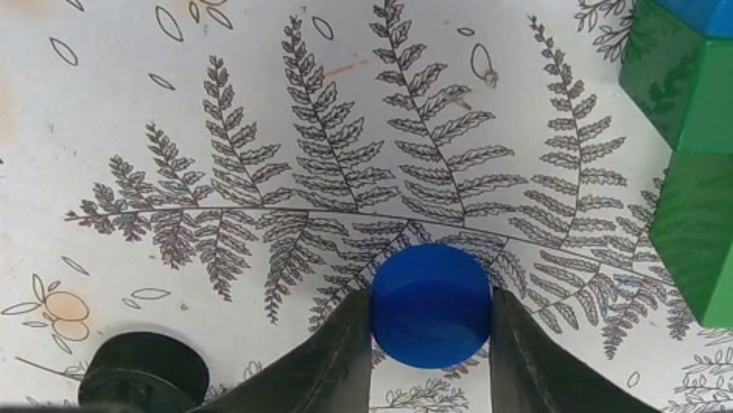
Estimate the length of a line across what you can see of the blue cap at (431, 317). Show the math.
True size ~ 3.0 cm
Opposite edges: (431, 245), (431, 367)
Size in the image = 367 - 245 = 122 px
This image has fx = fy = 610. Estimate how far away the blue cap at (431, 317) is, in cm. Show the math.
Depth = focal length * true size / size in the image = 610 * 3.0 / 122 = 15.0 cm
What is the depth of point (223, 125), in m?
0.13
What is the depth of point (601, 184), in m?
0.14
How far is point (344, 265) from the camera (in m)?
0.15
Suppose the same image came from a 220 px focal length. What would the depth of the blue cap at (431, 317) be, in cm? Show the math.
Depth = focal length * true size / size in the image = 220 * 3.0 / 122 = 5.4 cm
